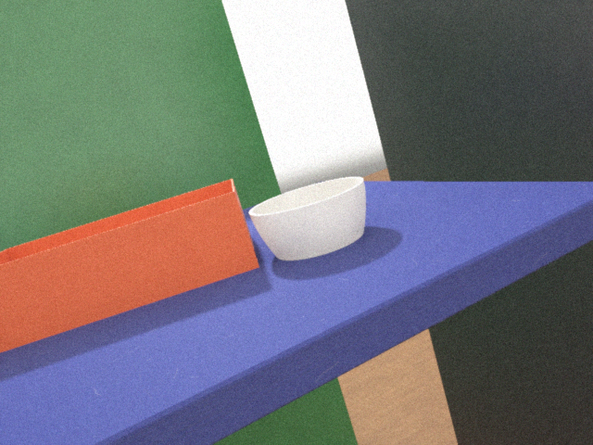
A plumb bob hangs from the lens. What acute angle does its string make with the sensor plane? 12°
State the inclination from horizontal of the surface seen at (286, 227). 80°
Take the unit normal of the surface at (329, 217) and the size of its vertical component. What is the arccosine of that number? 79°
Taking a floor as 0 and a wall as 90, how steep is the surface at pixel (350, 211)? 77°
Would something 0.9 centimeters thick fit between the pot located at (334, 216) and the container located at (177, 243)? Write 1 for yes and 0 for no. 0
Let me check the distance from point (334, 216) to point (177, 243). 14.1 centimeters
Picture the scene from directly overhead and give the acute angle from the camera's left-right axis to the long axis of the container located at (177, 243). 9°
